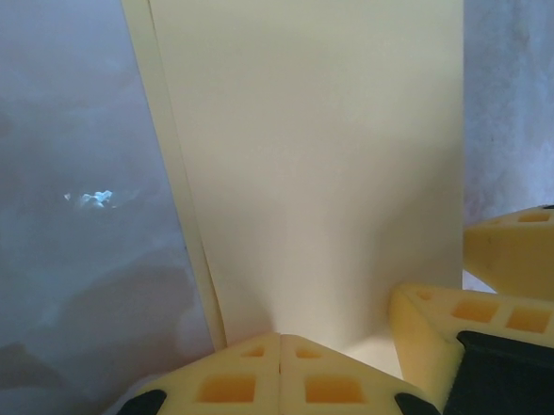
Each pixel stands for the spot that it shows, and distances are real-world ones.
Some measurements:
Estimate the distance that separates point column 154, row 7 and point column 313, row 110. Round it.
4 cm
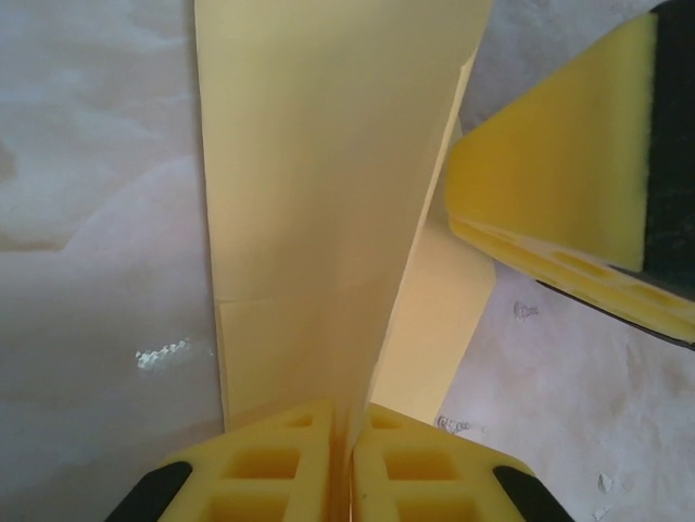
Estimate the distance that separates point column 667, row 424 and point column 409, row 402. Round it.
15 cm
